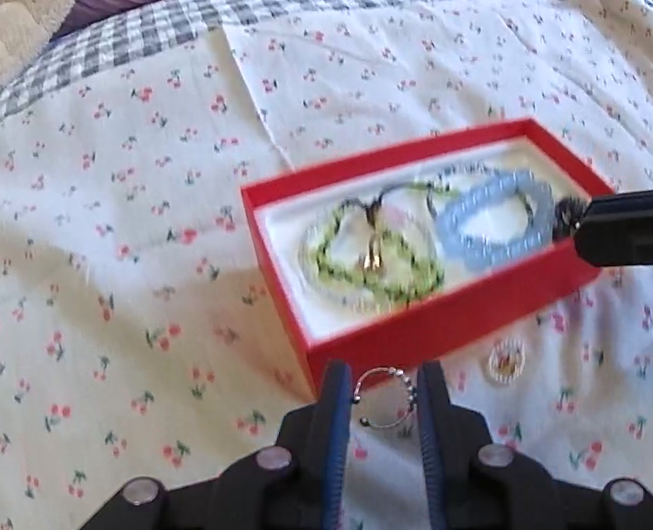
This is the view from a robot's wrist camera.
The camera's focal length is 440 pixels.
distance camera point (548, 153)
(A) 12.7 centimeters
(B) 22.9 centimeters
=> B
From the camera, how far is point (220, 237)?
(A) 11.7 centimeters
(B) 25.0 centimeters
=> B
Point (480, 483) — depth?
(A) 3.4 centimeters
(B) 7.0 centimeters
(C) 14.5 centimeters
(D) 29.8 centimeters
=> B
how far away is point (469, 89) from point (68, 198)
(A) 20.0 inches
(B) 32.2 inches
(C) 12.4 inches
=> C
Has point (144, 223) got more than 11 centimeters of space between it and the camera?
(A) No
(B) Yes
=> B
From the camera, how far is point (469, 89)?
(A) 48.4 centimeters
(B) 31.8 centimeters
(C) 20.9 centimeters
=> B
